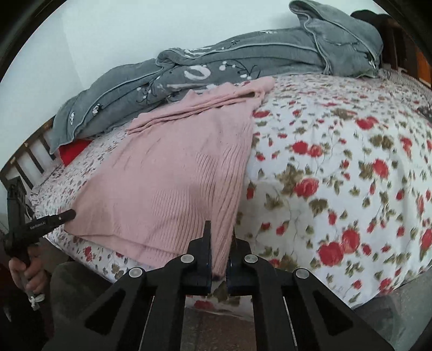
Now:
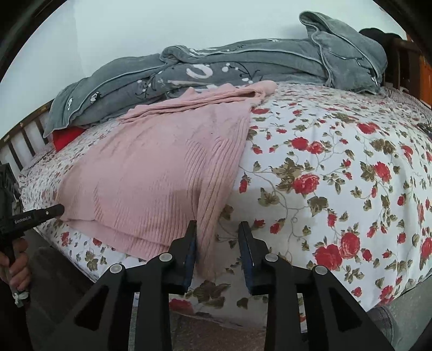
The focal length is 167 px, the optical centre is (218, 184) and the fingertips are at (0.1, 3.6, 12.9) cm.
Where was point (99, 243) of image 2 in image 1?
[121, 255]
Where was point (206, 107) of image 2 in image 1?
[209, 113]
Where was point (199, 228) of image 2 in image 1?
[213, 235]
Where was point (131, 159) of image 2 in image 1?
[144, 173]
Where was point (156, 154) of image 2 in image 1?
[167, 167]
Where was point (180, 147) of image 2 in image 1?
[190, 157]
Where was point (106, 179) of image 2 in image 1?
[122, 194]
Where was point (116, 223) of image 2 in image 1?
[134, 235]
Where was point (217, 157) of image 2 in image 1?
[225, 167]
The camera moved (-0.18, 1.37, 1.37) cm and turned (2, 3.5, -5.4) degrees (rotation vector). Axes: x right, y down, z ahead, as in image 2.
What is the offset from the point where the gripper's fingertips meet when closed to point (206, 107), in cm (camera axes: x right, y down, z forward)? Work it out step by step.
In image 1: (209, 113)
Lens distortion: small
With the camera's turn undone = (209, 113) rotated by (-2, -3.5, 5.4) degrees = (205, 119)
Parallax in y = 119 - 107 = 12 px
Pixels from centre = 119 - 184 = -65 px
Depth = (focal length * move down - pixels from centre * move ahead) / parallax = (167 * 1.37 - (-65) * 1.37) / 12 = (228.79 - (-89.05)) / 12 = 317.84 / 12 = 26.5 cm
Right of the camera: about -2.1 cm
Down from the camera: about -13.1 cm
Offset = (right, down, depth) - fingertips = (-2.1, -13.1, 26.5) - (0.1, 3.6, 12.9) = (-2.2, -16.7, 13.6) cm
Between the fingers? no
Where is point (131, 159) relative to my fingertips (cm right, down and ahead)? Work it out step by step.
In image 1: (144, 173)
Lens distortion: too large to triangulate
Estimated depth: about 18.5 cm
Right of the camera: about -10.8 cm
Down from the camera: about -3.0 cm
Offset = (right, down, depth) - fingertips = (-10.8, -3.0, 18.5) - (0.1, 3.6, 12.9) = (-10.9, -6.6, 5.6) cm
Between the fingers? no
